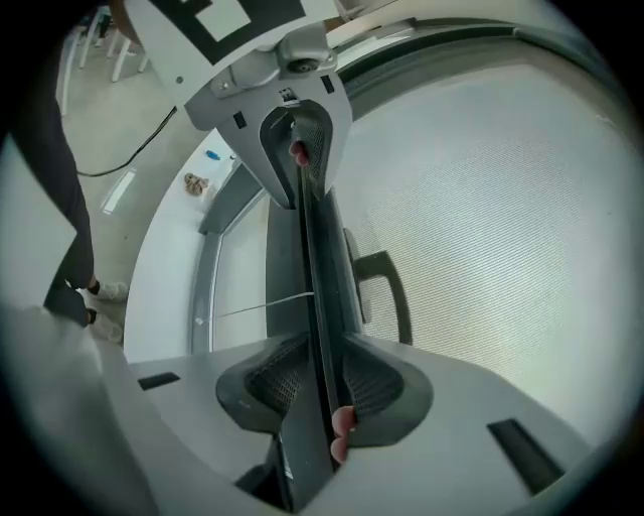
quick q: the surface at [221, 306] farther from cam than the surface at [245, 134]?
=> yep
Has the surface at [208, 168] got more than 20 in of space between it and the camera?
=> yep
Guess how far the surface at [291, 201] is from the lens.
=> 5.6 in
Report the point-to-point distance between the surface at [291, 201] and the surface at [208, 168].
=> 41.2 in
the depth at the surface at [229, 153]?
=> 33.8 in
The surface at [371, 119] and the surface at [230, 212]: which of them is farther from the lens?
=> the surface at [230, 212]
